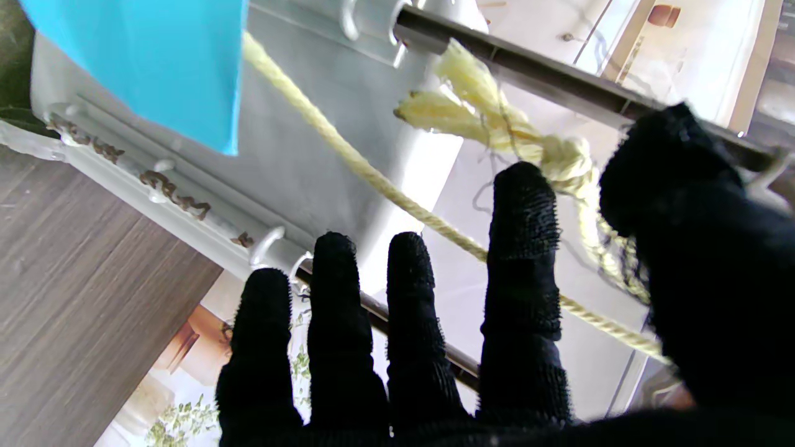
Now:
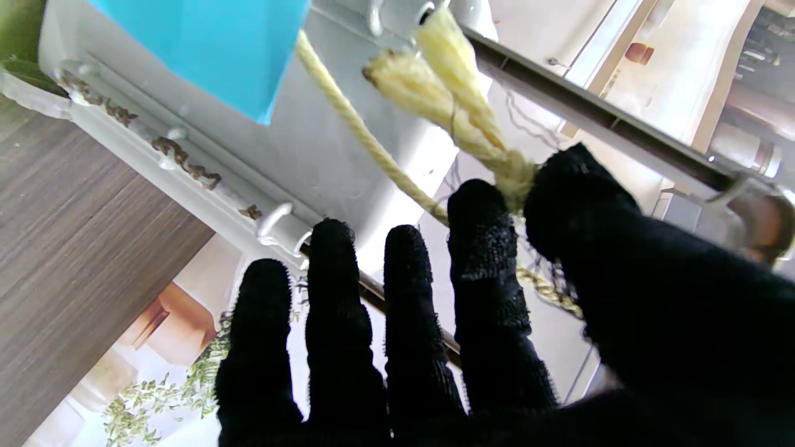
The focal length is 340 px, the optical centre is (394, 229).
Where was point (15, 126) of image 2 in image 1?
[23, 174]
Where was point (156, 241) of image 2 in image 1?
[179, 267]
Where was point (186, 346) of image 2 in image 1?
[217, 367]
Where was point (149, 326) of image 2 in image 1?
[181, 349]
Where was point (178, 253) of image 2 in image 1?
[202, 276]
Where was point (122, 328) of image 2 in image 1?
[155, 354]
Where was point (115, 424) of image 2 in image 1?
out of view
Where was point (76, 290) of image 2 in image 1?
[106, 323]
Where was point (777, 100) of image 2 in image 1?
out of view
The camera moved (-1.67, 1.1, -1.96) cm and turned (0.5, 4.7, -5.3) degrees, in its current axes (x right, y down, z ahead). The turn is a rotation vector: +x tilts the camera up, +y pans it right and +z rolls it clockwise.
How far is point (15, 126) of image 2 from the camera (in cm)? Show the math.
In image 1: (23, 174)
Lens distortion: too large to triangulate
Estimated depth ≈ 26.7 cm
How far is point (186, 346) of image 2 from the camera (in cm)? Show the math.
In image 1: (217, 367)
Lens distortion: small
Without the rotation = (217, 367) rotated by (-0.5, -4.7, 5.3) degrees = (166, 358)
Disparity in x = 166 - 186 = -20 px
Pixels from centre = 166 - 394 = -228 px
Depth = (focal length · move right - pixels from centre · move ahead) / disparity = (340 · (-1.67) - (-228) · (-1.96)) / (-20) = (-567.8 - 446.88) / (-20) = -1014.68 / (-20) = 50.7 cm
